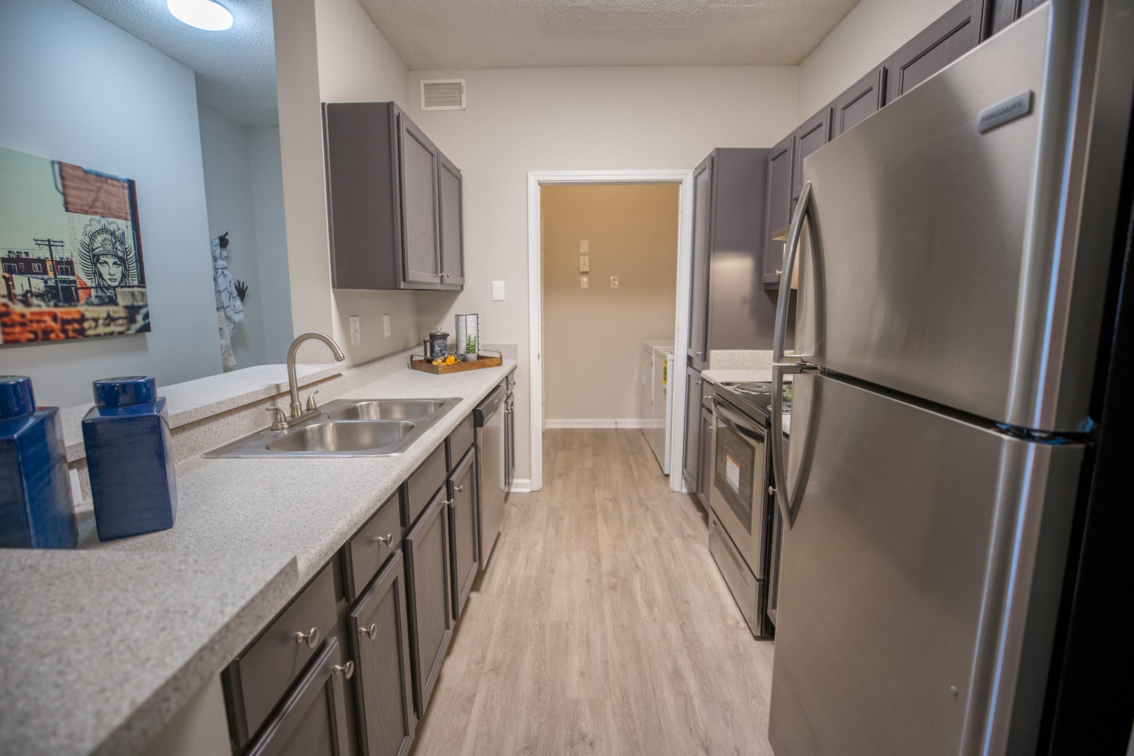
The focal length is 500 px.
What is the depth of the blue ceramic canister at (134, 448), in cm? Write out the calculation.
Edge pixels: (120, 377), (139, 534)
Physical size ≈ 24.9 cm
Apparent size = √((139 - 120)² + (534 - 377)²) = 158 px
Distance = focal length · physical size / apparent size = 500 · 24.9 / 158 = 78.8 cm
